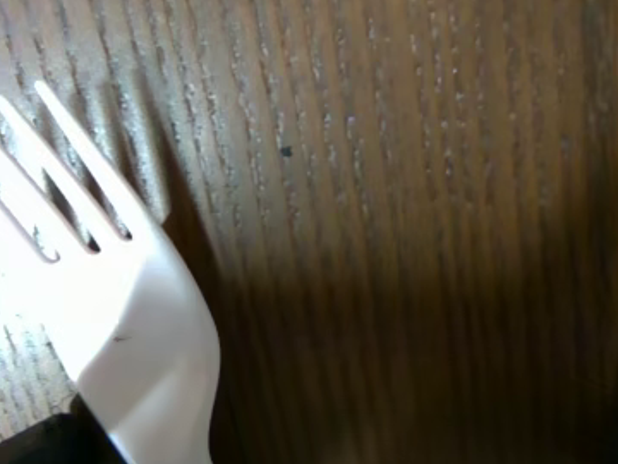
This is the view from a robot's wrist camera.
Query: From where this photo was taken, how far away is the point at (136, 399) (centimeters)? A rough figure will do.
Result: 9 centimeters, roughly.
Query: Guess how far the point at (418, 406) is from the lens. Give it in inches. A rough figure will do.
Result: It's roughly 4 inches from the lens.
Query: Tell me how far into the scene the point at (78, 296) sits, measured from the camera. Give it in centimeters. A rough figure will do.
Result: The camera is 9 centimeters from the point at (78, 296).
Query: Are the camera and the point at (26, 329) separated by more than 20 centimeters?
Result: no
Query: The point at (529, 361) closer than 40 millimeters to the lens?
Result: no
